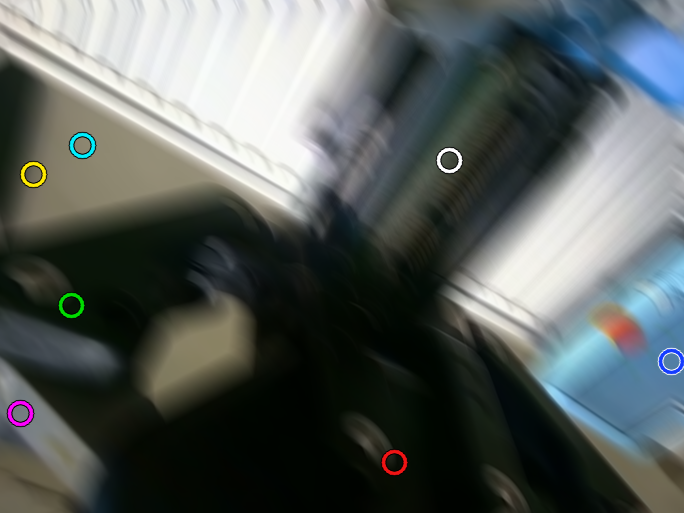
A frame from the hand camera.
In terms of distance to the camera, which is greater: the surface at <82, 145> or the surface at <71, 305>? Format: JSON {"value": "surface at <82, 145>"}
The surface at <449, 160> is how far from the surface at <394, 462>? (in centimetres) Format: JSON {"value_cm": 6.8}
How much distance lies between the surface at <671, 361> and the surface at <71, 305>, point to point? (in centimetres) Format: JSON {"value_cm": 63.0}
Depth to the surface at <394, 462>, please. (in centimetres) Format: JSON {"value_cm": 6.6}
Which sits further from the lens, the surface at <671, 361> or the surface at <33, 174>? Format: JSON {"value": "surface at <33, 174>"}
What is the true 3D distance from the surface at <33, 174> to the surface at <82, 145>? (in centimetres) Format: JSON {"value_cm": 22.2}
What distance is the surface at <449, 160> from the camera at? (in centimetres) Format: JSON {"value_cm": 10.1}
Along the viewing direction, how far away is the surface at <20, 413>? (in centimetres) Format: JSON {"value_cm": 6.2}
